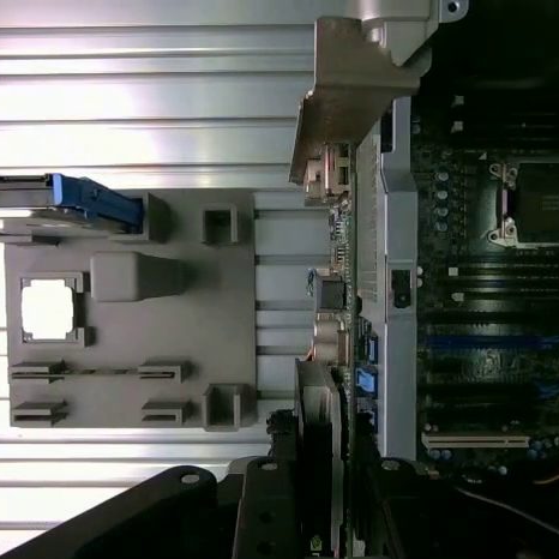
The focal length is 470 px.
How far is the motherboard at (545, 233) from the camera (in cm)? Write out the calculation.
True size ≈ 30.4 cm
Opposite edges: (545, 91), (545, 457)
Size in the image = 457 - 91 = 366 px
Depth = focal length × true size / size in the image = 470 × 30.4 / 366 = 39.0 cm
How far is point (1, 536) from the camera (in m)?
0.431
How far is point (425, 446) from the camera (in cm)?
39.8
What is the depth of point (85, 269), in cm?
40.9
